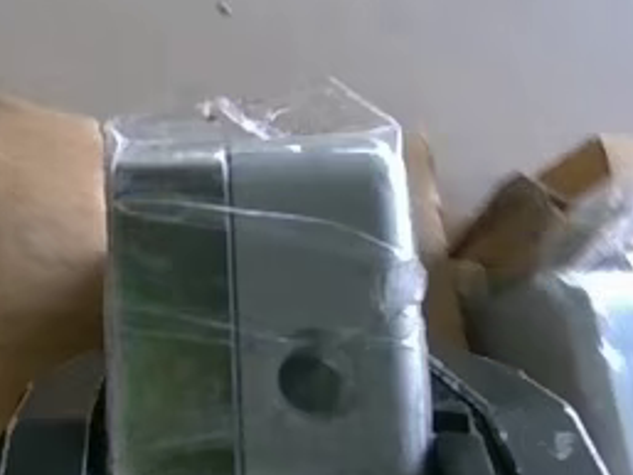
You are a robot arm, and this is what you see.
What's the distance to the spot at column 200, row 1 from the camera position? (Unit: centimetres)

Depth: 19.1 cm.

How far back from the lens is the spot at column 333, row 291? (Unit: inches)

It's 3.0 in away.

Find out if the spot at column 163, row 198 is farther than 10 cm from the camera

No

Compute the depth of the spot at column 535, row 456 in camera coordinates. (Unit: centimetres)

7.3 cm from the camera.

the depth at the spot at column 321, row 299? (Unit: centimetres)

The depth is 7.6 cm.

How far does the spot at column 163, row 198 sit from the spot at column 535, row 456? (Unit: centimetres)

~3.4 cm

